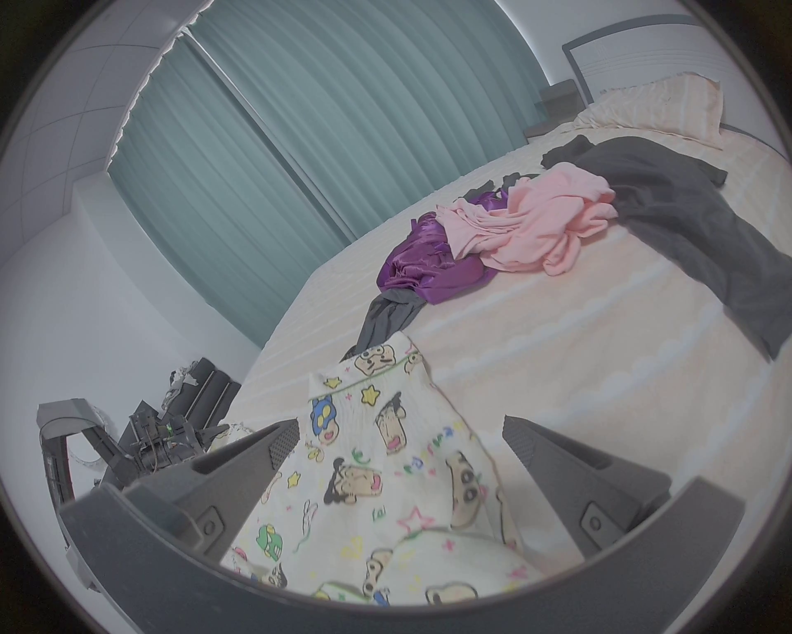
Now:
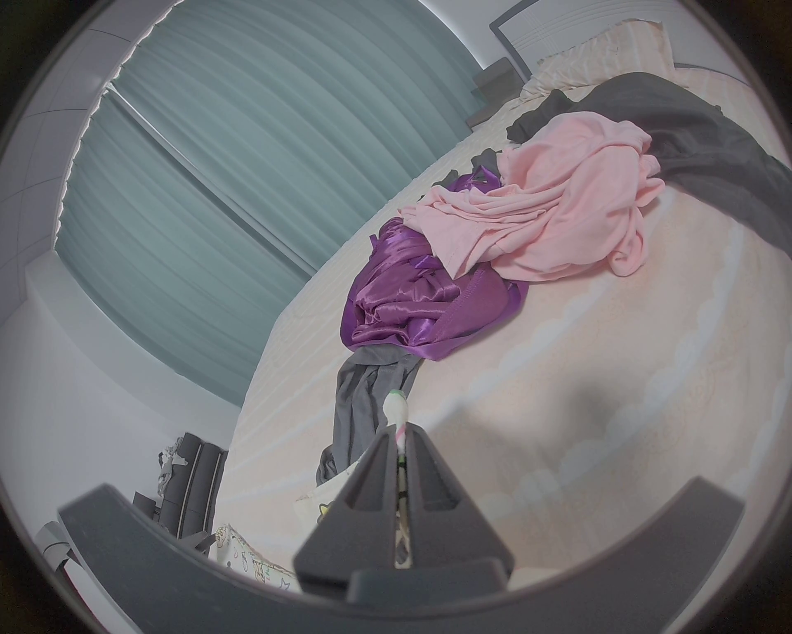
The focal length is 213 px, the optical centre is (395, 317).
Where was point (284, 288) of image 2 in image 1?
[324, 249]
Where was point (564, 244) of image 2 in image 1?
[516, 249]
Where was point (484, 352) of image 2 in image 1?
[459, 302]
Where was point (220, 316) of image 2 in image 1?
[260, 260]
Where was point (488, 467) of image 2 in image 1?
[442, 354]
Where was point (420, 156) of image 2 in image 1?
[473, 156]
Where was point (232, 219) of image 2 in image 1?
[290, 177]
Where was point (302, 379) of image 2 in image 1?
[336, 314]
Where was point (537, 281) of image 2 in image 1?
[502, 270]
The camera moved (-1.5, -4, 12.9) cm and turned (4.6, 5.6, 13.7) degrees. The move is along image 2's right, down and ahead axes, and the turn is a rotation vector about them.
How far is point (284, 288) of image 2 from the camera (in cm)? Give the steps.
In image 1: (324, 249)
Lens distortion: too large to triangulate
Depth by eye ≈ 132.5 cm
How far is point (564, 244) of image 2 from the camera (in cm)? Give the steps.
In image 1: (516, 249)
Lens distortion: too large to triangulate
Depth by eye ≈ 11.6 cm
